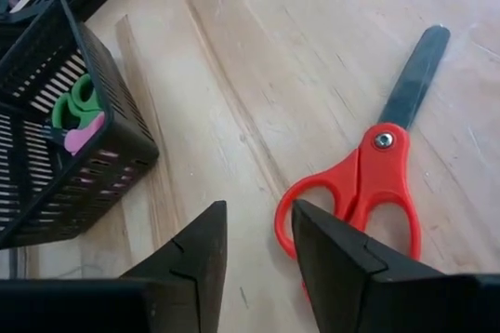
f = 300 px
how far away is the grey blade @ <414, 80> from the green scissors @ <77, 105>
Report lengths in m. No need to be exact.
0.22 m
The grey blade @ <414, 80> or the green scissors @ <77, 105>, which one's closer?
the grey blade
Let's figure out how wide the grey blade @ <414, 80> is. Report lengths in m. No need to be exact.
0.01 m
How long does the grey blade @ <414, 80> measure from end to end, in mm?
46 mm
